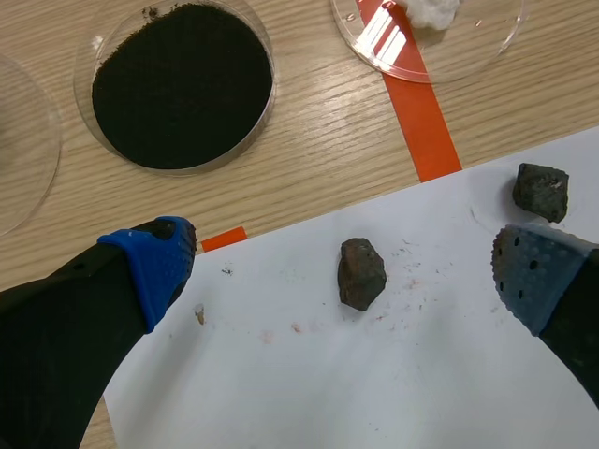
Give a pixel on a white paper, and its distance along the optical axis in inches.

(309, 383), 6.2 in

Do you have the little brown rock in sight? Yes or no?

yes

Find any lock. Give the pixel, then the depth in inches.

I'd need a view that shows the lock, and this one doesn't.

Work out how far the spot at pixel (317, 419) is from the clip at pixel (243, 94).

I can't spot any clip.

